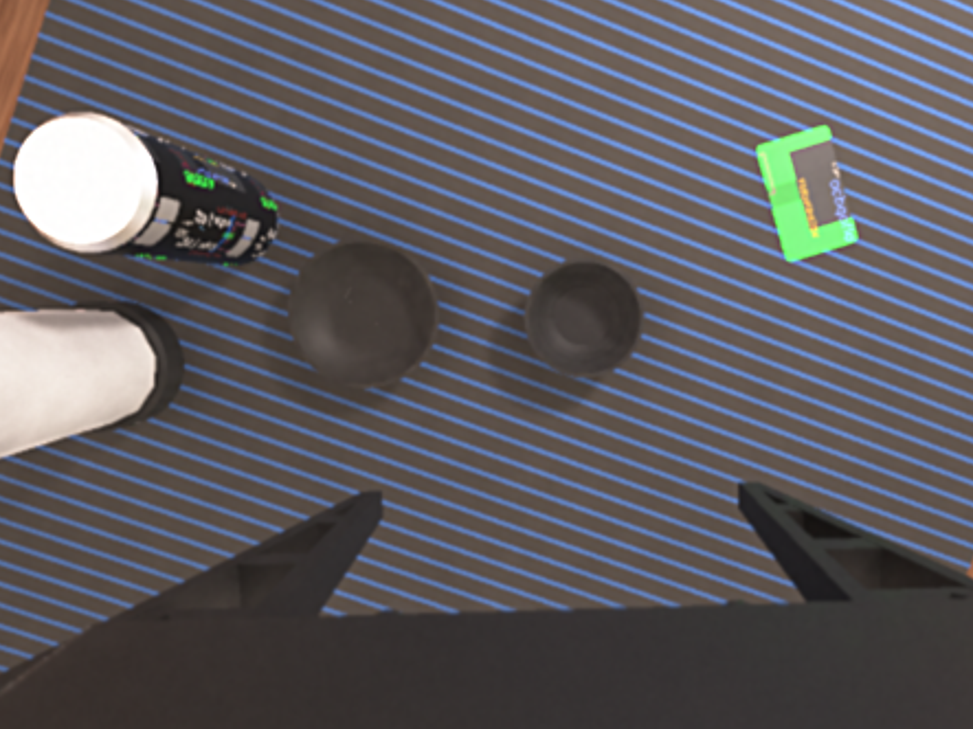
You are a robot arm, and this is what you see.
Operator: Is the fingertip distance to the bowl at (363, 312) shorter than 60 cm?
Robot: yep
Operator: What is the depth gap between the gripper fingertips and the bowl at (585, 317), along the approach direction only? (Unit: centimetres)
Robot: about 25.8 cm
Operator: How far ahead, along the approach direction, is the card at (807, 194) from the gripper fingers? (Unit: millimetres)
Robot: about 268 mm
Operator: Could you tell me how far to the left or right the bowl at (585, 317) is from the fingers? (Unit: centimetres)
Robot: right 2.0 cm
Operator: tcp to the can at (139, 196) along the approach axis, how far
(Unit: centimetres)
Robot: about 13.9 cm
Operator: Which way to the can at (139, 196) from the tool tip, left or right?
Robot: left
